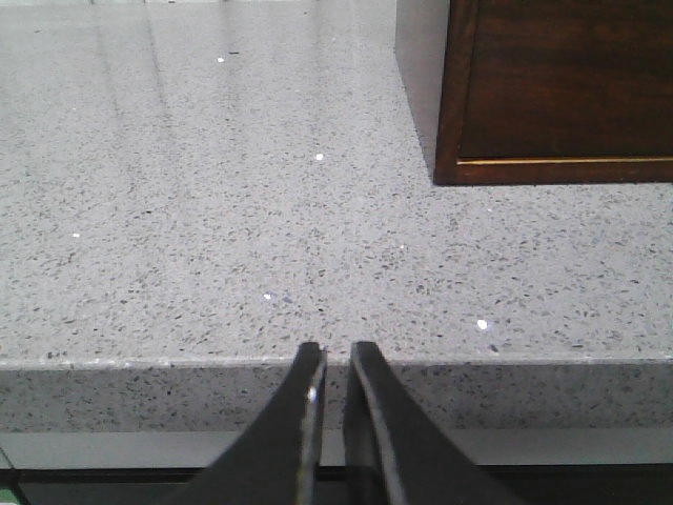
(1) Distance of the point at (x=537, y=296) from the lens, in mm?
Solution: Its depth is about 211 mm.
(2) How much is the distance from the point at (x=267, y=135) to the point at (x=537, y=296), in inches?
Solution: Roughly 8.2 in in a straight line.
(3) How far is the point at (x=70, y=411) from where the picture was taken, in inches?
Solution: The point at (x=70, y=411) sits about 8.1 in away.
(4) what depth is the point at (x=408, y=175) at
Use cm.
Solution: Maybe 29.6 cm.
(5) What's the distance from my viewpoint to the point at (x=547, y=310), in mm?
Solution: Close to 203 mm.
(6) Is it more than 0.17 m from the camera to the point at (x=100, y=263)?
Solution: yes
